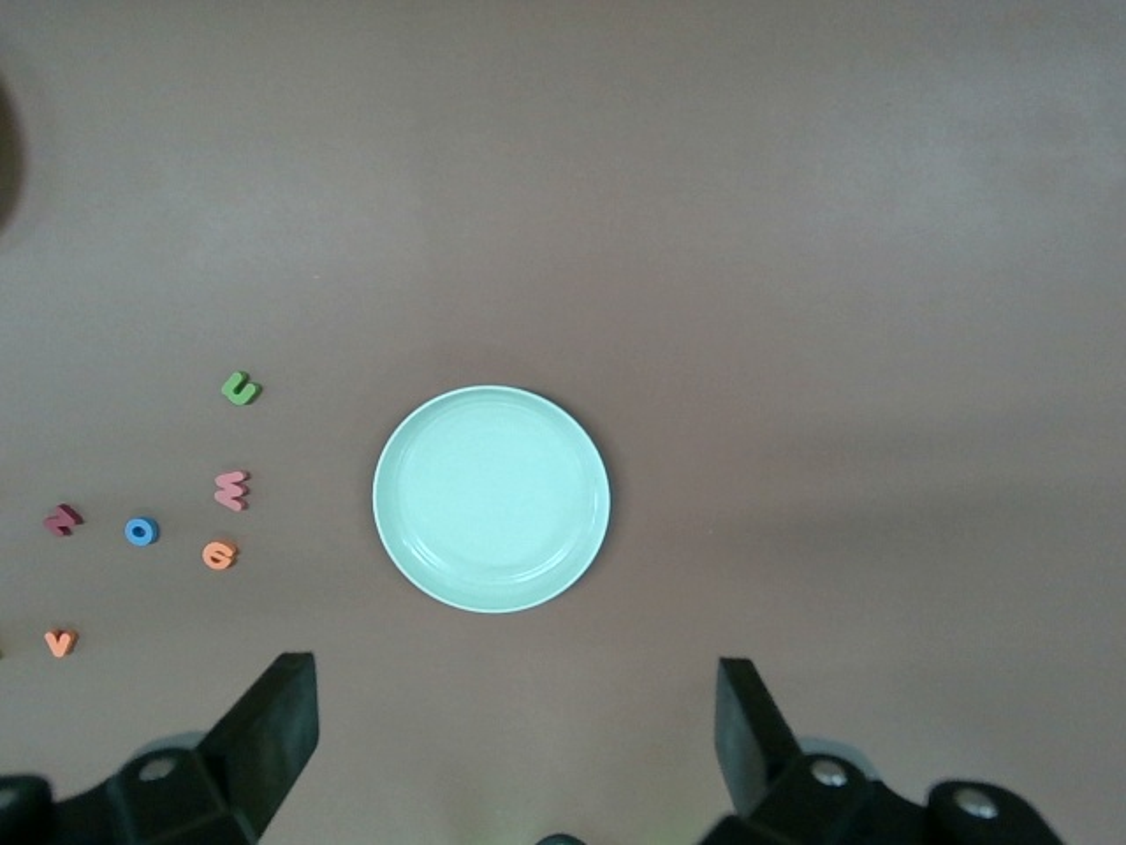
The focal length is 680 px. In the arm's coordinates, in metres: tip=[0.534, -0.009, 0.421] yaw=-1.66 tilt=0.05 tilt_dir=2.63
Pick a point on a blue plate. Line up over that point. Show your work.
Blue plate: at (489, 492)
Going straight down, the gripper lands at: (559, 418)
Gap right in the picture: about -0.061 m
Gap up in the picture: about -0.067 m
Picture right, in the arm's axes = (cos(yaw), sin(yaw)) = (cos(-1.66), sin(-1.66)) = (-0.089, -0.996)
Picture up, in the arm's axes = (-sin(yaw), cos(yaw)) = (0.996, -0.089)
Move = gap right * picture right + gap up * picture up = -0.061 * (-0.089, -0.996) + (-0.067) * (0.996, -0.089) = (-0.061, 0.067) m
Goal = tip + move = (0.534, -0.009) + (-0.061, 0.067) = (0.473, 0.058) m
Distance to move = sqrt((-0.061)^2 + 0.067^2) = 0.091 m
Lined up to begin with (within 0.02 m)? 0.091 >= 0.02, so no
